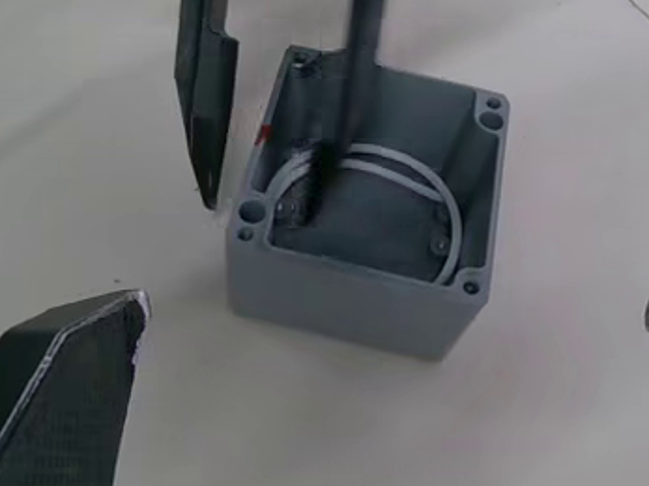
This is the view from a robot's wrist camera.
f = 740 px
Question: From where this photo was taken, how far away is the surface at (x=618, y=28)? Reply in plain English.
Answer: Roughly 0.318 metres.

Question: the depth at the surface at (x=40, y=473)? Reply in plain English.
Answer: I'd estimate 0.070 metres.

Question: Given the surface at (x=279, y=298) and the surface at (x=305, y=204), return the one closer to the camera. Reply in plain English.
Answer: It looks like the surface at (x=279, y=298) is nearer.

